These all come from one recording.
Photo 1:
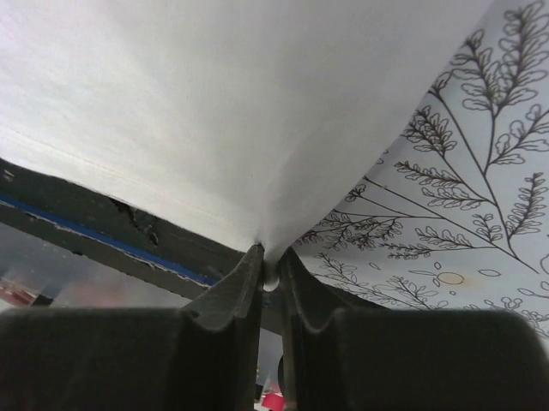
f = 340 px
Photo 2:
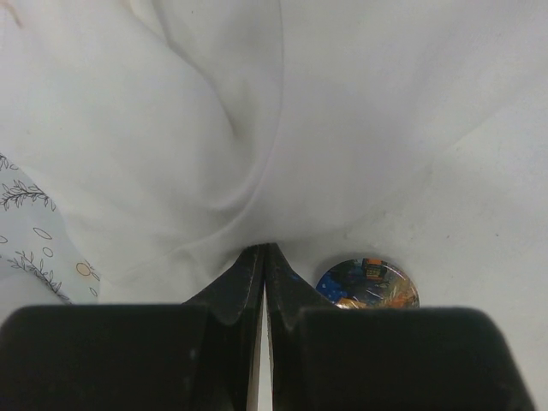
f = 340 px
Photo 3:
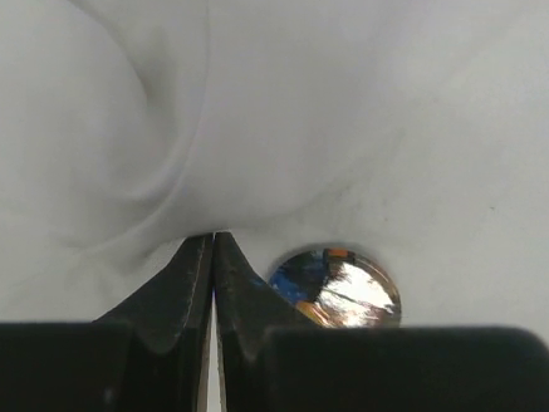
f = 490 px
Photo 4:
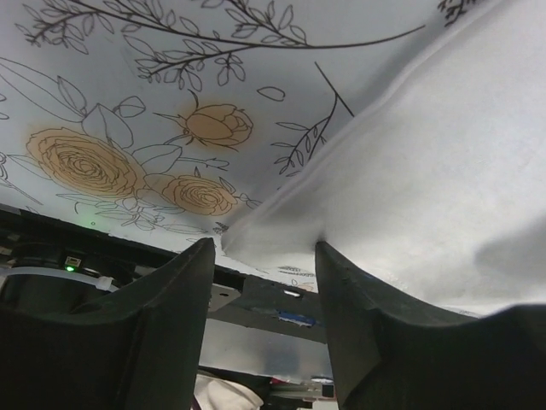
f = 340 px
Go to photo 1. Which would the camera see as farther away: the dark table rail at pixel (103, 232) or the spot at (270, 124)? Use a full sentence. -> Checking the dark table rail at pixel (103, 232) against the spot at (270, 124), the farther from the camera turns out to be the dark table rail at pixel (103, 232).
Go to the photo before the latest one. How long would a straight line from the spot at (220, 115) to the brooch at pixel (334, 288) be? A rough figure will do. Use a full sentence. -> From the spot at (220, 115) to the brooch at pixel (334, 288) it is 7 cm.
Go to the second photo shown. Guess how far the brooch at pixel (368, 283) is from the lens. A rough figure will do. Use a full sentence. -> The depth of the brooch at pixel (368, 283) is 14 cm.
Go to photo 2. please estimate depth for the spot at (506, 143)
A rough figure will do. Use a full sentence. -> The depth of the spot at (506, 143) is 12 cm.
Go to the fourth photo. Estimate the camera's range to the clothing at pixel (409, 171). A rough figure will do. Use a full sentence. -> The depth of the clothing at pixel (409, 171) is 10 cm.
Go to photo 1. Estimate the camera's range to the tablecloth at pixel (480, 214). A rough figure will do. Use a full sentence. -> From where the picture was taken, the tablecloth at pixel (480, 214) is about 10 cm away.
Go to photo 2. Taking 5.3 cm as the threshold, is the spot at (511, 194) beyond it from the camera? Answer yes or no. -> Yes
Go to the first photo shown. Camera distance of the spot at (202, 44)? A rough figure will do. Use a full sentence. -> The spot at (202, 44) sits 8 cm from the camera.
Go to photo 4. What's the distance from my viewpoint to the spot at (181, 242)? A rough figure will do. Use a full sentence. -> From where the picture was taken, the spot at (181, 242) is about 17 cm away.
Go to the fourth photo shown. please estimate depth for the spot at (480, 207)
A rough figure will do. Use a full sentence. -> Judging by eye, the spot at (480, 207) is 11 cm from the camera.
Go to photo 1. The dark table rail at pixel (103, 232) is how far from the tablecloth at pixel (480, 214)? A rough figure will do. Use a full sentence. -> Between the tablecloth at pixel (480, 214) and the dark table rail at pixel (103, 232), the distance is 21 cm.
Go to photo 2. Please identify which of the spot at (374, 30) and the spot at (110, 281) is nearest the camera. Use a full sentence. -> Of the spot at (374, 30) and the spot at (110, 281), the camera is closer to the spot at (374, 30).
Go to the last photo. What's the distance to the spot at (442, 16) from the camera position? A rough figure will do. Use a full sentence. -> The camera depth at the spot at (442, 16) is 6 cm.
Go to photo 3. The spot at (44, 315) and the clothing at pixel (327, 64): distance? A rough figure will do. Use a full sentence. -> The distance of the spot at (44, 315) from the clothing at pixel (327, 64) is about 14 cm.
